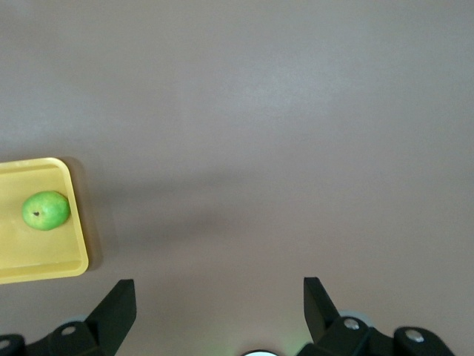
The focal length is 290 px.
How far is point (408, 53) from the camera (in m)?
0.547
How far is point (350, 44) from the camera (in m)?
0.546
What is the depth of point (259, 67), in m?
0.558
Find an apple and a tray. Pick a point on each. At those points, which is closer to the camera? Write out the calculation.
Apple: at (45, 209), depth ~ 56.5 cm
Tray: at (44, 263), depth ~ 63.9 cm
Compare the depths: 56.5 < 63.9
Closer: apple
